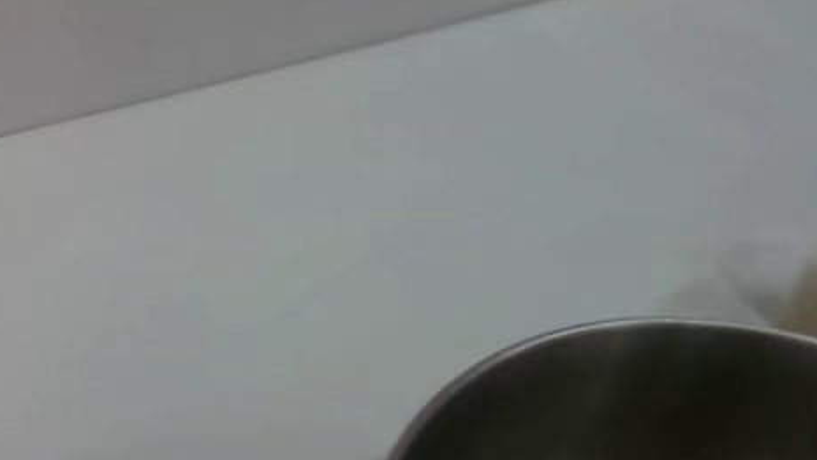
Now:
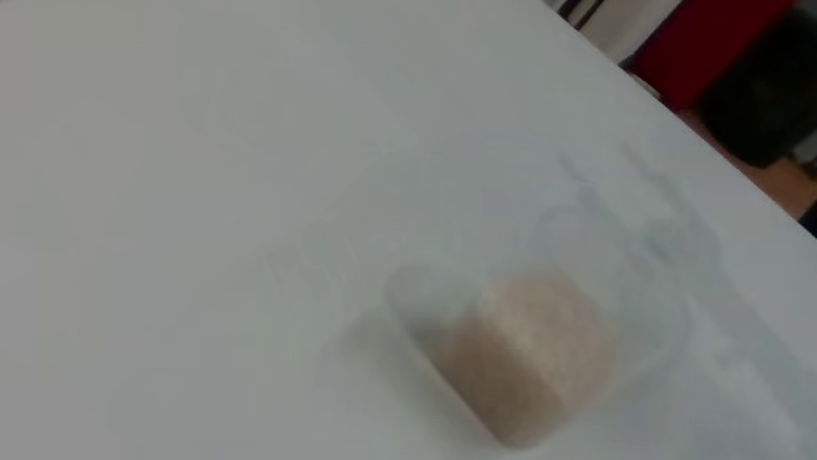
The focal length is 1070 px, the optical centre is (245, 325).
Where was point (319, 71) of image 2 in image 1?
[634, 87]
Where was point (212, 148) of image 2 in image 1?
[519, 153]
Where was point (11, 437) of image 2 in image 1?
[324, 368]
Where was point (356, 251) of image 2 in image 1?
[675, 230]
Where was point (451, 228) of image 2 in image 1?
[789, 210]
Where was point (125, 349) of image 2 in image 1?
[430, 306]
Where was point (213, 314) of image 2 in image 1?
[519, 281]
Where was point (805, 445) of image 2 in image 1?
out of view
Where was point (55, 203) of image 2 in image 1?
[367, 198]
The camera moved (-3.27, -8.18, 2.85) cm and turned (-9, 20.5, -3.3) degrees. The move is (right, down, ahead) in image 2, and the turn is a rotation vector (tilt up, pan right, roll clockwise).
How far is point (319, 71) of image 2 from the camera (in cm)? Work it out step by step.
Same point in image 1: (634, 87)
Lens distortion: small
With the camera's turn undone = (634, 87) rotated by (9, -20.5, 3.3) degrees = (260, -65)
Shift in y = -65 − 71 = -136 px
Pixels from centre = -65 − 325 = -390 px
Depth = (focal length × move down − pixels from centre × move ahead) / shift = (1070 × (-8.18) − (-390) × 2.85) / (-136) = (-8752.6 − (-1111.5)) / (-136) = -7641.1 / (-136) = 56.2 cm
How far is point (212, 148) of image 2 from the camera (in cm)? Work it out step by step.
Same point in image 1: (519, 153)
Lens distortion: small
With the camera's turn undone = (519, 153) rotated by (9, -20.5, 3.3) degrees = (147, -14)
Shift in y = -14 − 148 = -162 px
Pixels from centre = -14 − 325 = -339 px
Depth = (focal length × move down − pixels from centre × move ahead) / shift = (1070 × (-8.18) − (-339) × 2.85) / (-162) = (-8752.6 − (-966.15)) / (-162) = -7786.45 / (-162) = 48.1 cm
